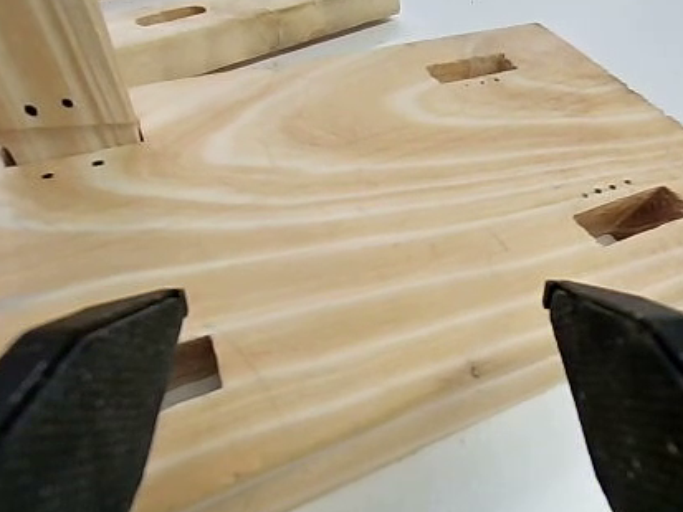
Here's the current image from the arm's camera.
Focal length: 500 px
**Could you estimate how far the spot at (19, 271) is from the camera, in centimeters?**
13.0

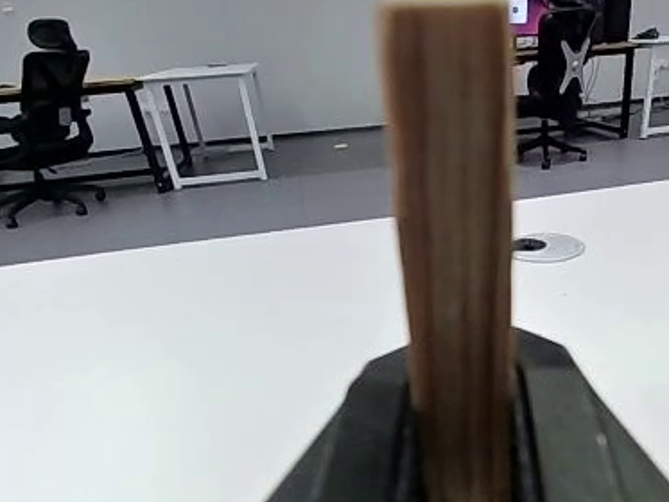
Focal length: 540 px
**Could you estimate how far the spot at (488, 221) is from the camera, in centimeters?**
5.9

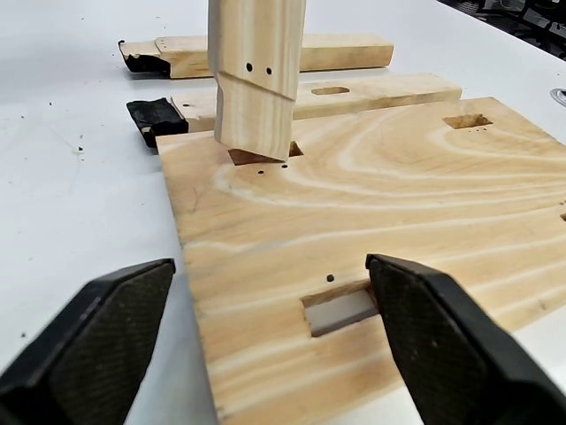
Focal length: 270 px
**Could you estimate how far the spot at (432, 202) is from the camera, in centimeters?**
13.2

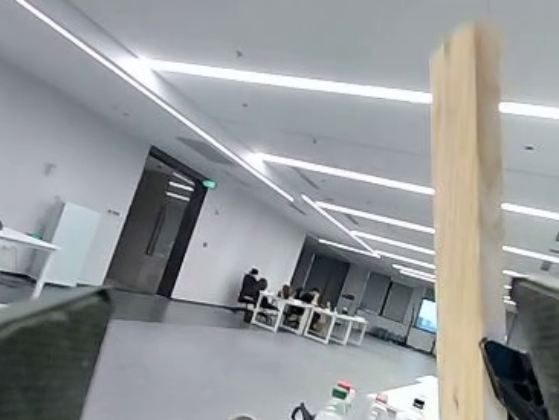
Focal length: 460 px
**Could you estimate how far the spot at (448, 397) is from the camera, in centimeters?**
24.6

